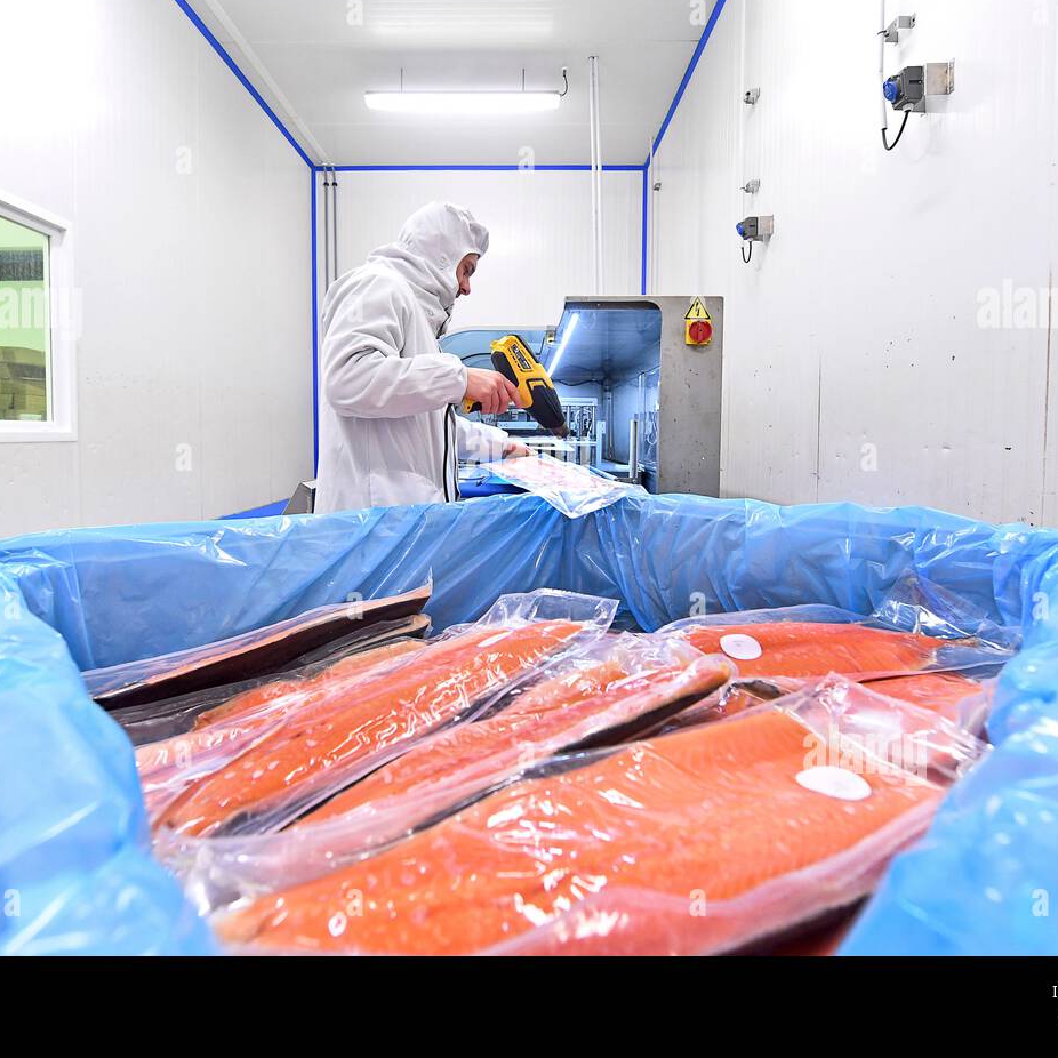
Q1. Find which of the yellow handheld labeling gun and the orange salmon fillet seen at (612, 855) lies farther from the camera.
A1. yellow handheld labeling gun

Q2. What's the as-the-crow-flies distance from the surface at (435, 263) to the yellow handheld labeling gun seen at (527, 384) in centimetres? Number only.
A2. 33

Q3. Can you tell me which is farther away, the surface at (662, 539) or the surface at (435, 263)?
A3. surface at (435, 263)

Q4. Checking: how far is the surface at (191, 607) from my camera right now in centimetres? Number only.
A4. 107

